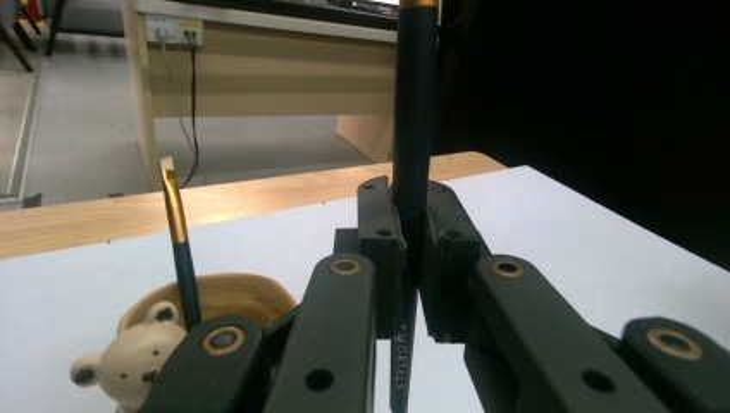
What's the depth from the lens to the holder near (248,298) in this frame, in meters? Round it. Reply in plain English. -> The range from the camera to the holder near (248,298) is 0.20 m.
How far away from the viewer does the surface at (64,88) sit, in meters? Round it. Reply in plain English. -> The z-distance from the camera to the surface at (64,88) is 2.36 m.
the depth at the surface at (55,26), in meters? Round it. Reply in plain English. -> Seen from the camera, the surface at (55,26) lies at a depth of 2.91 m.
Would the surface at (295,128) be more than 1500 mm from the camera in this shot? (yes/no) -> yes
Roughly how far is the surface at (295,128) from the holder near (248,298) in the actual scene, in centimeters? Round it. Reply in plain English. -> A straight line from the surface at (295,128) to the holder near (248,298) would be 230 cm long.
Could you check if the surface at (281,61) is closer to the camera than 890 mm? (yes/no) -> no
